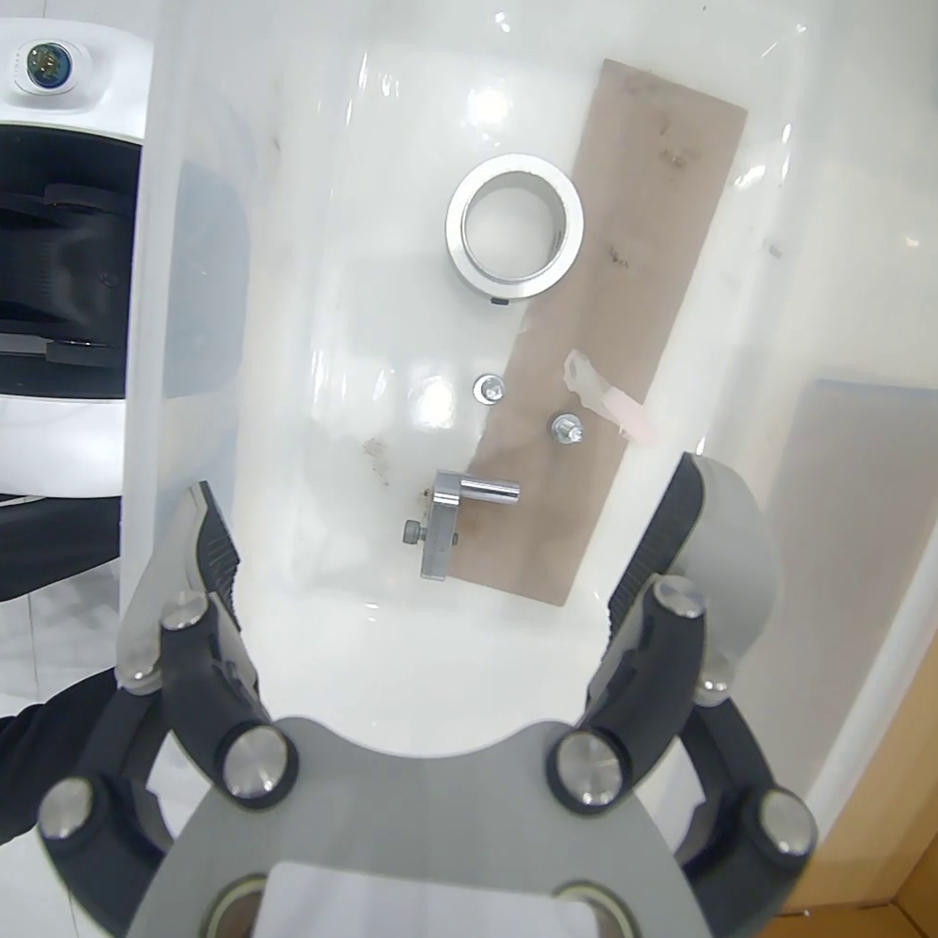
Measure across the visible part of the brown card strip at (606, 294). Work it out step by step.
Actual size ≈ 21.4 cm
Edges: (508, 590), (677, 85)
Size in pixels = √((677 − 508)² + (590 − 85)²) = 533 px
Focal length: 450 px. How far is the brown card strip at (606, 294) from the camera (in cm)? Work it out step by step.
Distance = focal length × actual size / size in pixels = 450 × 21.4 / 533 = 18.1 cm
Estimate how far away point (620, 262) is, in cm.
17.7
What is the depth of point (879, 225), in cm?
17.4
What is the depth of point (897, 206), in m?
0.172
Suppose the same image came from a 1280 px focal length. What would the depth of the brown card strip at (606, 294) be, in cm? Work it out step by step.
Distance = focal length × actual size / size in pixels = 1280 × 21.4 / 533 = 51.4 cm
